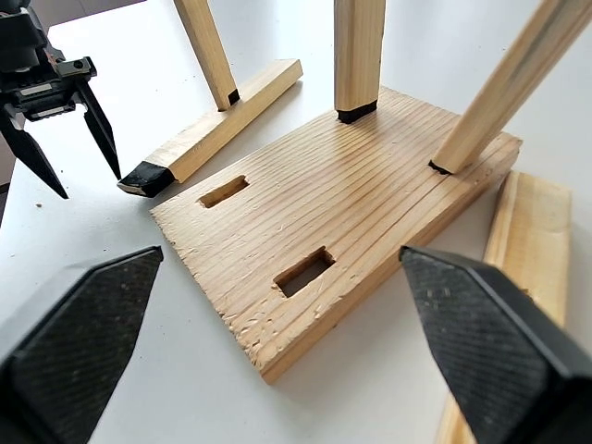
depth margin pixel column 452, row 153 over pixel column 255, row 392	31 mm
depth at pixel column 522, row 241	153 mm
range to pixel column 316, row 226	169 mm
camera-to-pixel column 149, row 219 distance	221 mm
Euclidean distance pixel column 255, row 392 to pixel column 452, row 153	177 mm
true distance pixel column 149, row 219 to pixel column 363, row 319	175 mm
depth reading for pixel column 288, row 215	176 mm
